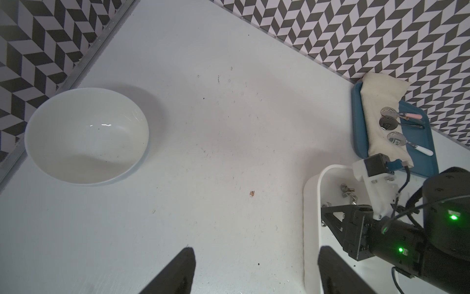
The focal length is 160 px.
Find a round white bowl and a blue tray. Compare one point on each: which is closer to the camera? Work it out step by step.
Round white bowl: pixel (87, 133), depth ≈ 26.0 cm
Blue tray: pixel (425, 168), depth ≈ 48.0 cm
Depths: 26.0 < 48.0
Closer: round white bowl
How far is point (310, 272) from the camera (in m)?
0.290
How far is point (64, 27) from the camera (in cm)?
27.7
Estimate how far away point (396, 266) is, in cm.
21.2
